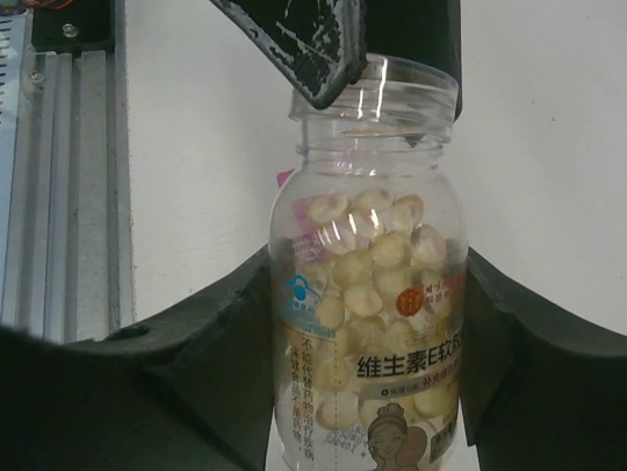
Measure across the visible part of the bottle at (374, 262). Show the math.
True size ≈ 4.7 cm
Endpoints: (271, 262), (465, 262)
Apparent size = 465 − 271 = 194 px
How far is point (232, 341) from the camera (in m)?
0.09
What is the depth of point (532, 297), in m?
0.10
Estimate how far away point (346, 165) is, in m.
0.10
